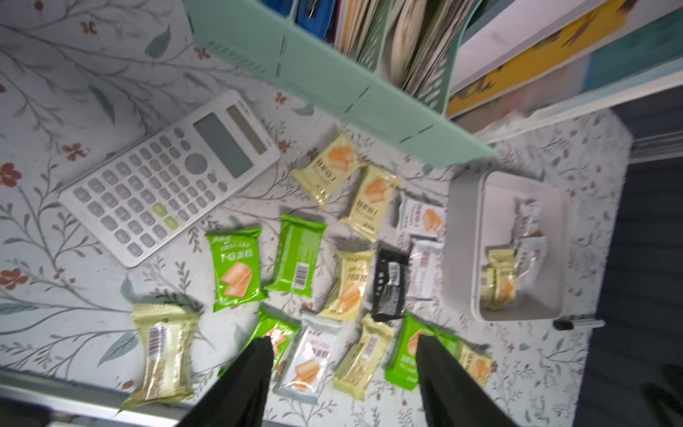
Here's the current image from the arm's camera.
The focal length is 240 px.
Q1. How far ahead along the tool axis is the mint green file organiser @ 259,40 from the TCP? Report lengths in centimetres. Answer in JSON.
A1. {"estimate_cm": 18.8}

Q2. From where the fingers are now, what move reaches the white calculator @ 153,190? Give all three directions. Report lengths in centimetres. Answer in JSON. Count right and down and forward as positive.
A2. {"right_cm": -16.8, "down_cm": -0.8, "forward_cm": 13.7}

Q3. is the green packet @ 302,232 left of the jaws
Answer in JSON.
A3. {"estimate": true}

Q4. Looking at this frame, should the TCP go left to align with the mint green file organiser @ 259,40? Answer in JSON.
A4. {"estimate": true}

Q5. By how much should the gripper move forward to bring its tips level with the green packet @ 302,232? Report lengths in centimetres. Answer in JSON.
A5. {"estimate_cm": 16.4}

